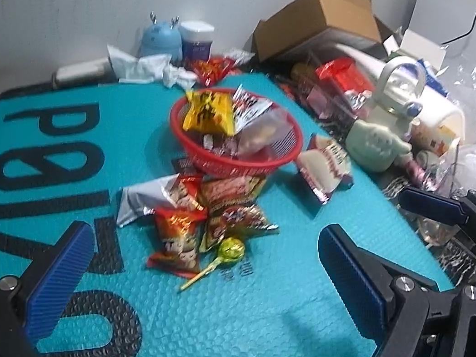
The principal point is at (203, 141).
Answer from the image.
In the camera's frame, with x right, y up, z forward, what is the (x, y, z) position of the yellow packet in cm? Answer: 1.0, 4.6, 36.5
